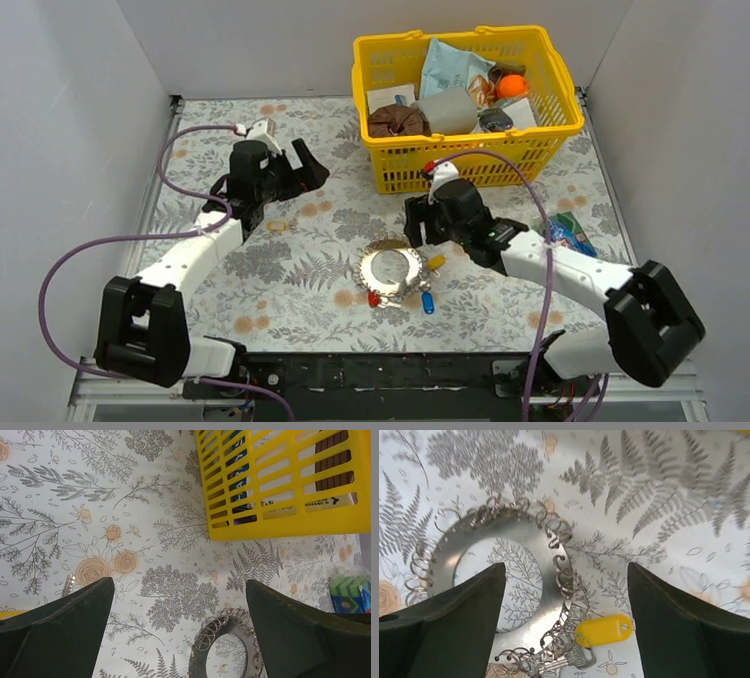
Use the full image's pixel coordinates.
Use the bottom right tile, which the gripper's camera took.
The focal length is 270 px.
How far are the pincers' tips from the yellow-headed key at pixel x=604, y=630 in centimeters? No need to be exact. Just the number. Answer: 10
